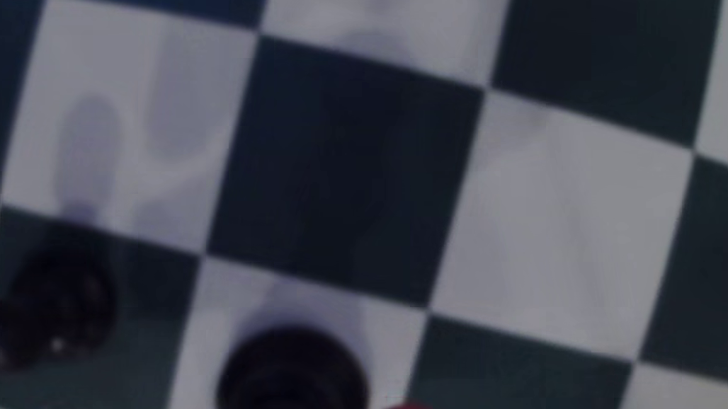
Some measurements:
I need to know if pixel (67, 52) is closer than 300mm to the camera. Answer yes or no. yes
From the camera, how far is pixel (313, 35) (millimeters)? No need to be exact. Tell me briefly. Estimated at 133mm.
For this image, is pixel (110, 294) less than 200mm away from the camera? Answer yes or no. yes
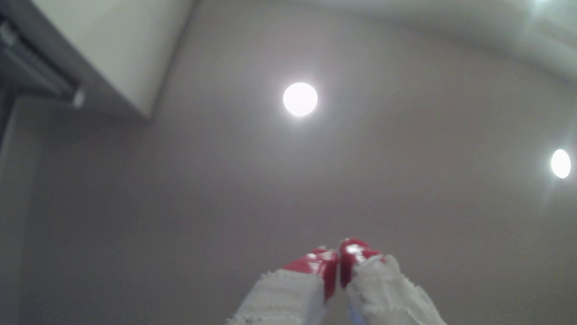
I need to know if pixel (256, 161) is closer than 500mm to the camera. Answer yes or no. no
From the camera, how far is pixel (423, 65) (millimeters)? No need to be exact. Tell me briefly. Estimated at 1065mm.
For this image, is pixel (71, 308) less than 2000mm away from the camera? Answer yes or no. yes
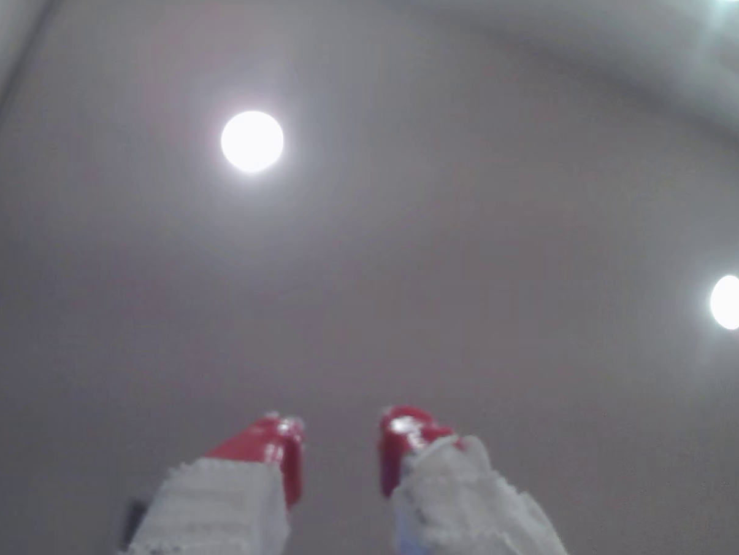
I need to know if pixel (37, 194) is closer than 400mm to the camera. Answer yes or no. no
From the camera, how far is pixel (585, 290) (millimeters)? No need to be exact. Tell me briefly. Estimated at 1087mm.
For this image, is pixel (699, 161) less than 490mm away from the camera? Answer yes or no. no
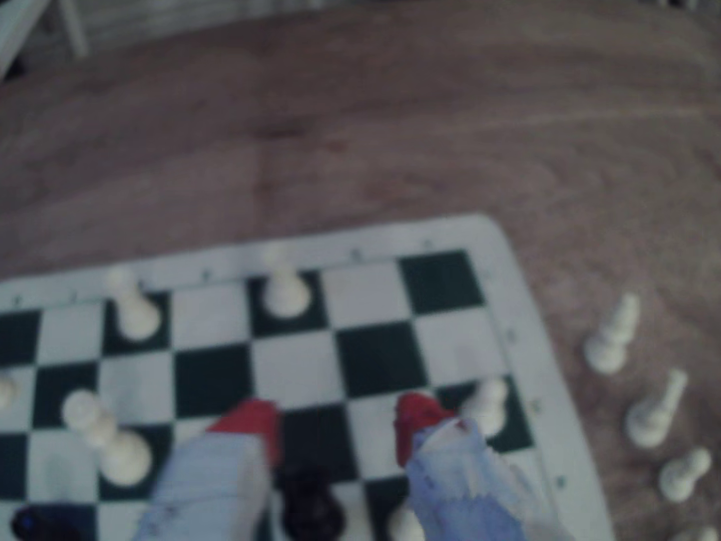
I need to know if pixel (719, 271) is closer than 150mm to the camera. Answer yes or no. no
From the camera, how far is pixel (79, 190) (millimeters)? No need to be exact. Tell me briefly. Estimated at 344mm.
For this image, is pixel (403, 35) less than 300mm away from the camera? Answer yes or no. no
